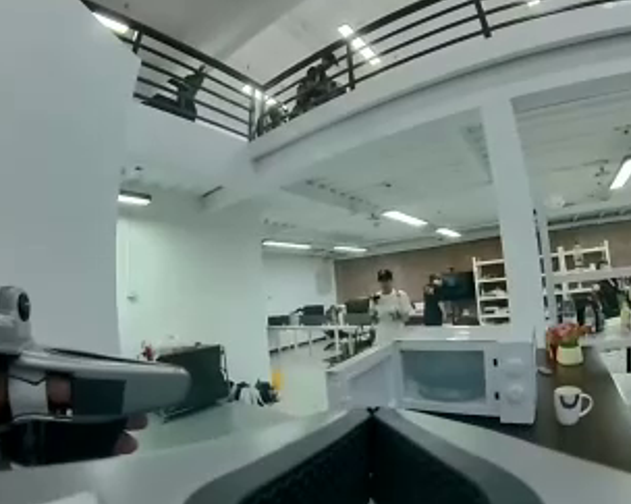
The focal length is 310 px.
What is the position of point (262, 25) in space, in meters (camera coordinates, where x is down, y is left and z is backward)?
(-2.984, 0.799, -3.747)

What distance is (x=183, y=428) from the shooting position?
107.27 inches

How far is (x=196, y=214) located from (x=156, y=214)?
1.735ft

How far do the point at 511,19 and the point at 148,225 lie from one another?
409.8 centimetres

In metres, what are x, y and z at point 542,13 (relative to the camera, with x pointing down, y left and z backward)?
(-1.827, -1.580, -1.625)

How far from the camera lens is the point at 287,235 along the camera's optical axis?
18.626 ft

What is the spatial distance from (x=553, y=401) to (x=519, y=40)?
202.3 cm

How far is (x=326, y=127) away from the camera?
2607mm

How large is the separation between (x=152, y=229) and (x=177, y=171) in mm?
1094

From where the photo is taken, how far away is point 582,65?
129.6 cm

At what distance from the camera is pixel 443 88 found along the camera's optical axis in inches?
75.31

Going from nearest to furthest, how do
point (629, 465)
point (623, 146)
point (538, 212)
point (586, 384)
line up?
point (629, 465), point (586, 384), point (538, 212), point (623, 146)

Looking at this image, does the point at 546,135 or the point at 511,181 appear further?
the point at 546,135

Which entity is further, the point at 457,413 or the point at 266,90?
the point at 266,90

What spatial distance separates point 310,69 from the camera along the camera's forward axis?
3.054 metres

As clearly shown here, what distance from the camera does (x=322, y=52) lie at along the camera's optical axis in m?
2.909

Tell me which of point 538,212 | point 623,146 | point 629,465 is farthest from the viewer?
point 623,146

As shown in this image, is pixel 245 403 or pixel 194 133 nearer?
pixel 194 133

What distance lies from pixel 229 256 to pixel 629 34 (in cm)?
465.9

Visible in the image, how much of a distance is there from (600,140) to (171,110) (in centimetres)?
437.9

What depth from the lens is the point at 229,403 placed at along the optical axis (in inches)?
132.54

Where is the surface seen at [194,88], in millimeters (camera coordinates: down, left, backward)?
(-1698, 1308, -3095)

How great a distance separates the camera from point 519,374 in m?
0.659
